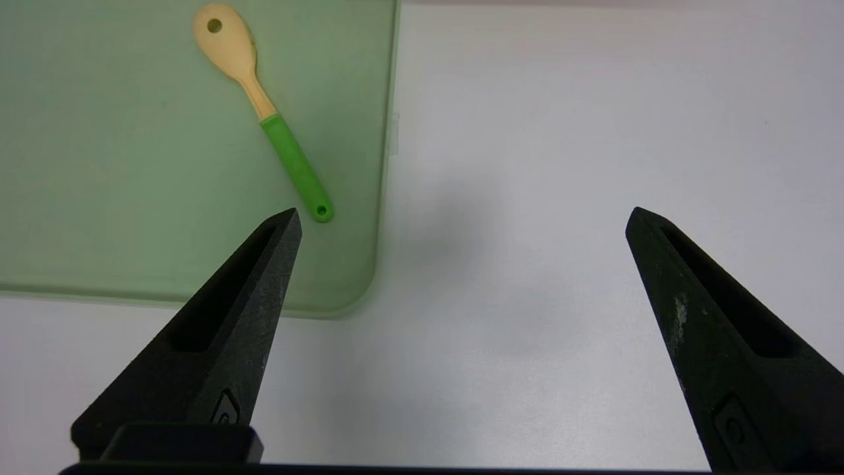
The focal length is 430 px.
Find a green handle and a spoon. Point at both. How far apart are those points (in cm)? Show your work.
Green handle: at (303, 177), depth: about 28.2 cm
Spoon: at (221, 31), depth: about 28.7 cm
Offset across the image: about 11.5 cm
Depth offset = 28.7 - 28.2 = 0.5 cm
Total distance = sqrt(offset across the image^2 + depth offset^2) = sqrt(11.5^2 + 0.5^2) = 11.5 cm
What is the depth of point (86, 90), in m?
0.309
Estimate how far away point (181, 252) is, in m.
0.288
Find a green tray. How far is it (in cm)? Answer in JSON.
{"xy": [145, 180], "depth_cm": 29.7}
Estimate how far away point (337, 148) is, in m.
0.294
